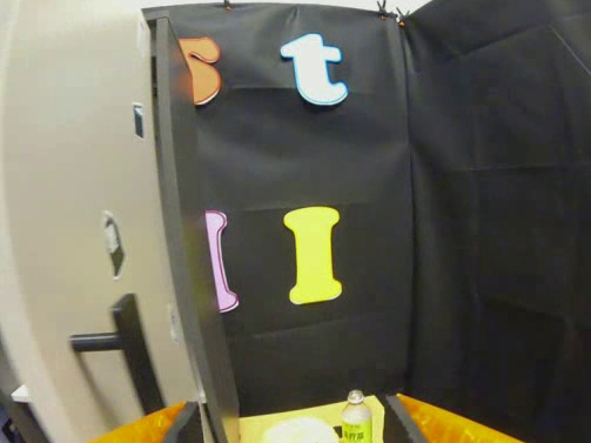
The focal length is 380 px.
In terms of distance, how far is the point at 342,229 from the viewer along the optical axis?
115.1 centimetres

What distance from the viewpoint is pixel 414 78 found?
3.776ft

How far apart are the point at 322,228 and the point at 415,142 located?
0.445 m

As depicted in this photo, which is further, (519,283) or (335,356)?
(335,356)

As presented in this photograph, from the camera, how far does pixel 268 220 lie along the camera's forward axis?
110.5 centimetres

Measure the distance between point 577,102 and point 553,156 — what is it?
155 millimetres

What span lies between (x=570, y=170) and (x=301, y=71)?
822 mm

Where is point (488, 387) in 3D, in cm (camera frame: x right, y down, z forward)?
(54.8, 52.6, 89.4)

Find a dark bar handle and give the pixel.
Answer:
(126, 341)

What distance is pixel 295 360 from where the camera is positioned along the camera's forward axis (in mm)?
1127

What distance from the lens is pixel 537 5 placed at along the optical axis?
630mm

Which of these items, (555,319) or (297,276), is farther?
(297,276)

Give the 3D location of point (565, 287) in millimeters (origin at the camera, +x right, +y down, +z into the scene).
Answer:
(595, 155, 685)

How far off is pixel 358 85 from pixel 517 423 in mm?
1234

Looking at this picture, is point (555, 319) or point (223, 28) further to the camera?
point (223, 28)

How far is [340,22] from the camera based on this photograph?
3.716ft

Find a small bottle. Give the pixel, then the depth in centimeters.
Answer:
(357, 427), 66.8 centimeters

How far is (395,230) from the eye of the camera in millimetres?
1183

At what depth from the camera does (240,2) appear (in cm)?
107.1

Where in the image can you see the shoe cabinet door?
[59, 193]
